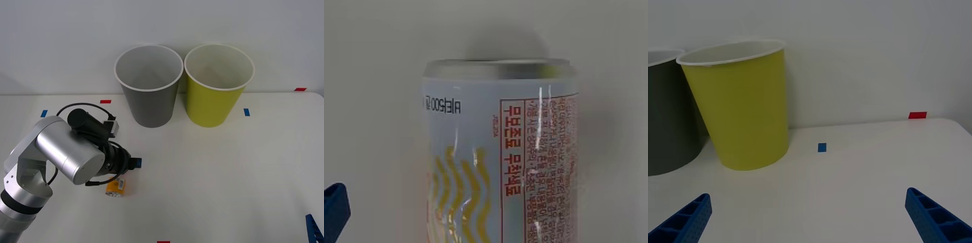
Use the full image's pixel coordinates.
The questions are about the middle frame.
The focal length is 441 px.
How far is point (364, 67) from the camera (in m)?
0.170
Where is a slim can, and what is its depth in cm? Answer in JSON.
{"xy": [501, 215], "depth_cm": 12.6}
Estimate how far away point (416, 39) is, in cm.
17.1
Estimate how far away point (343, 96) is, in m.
0.169
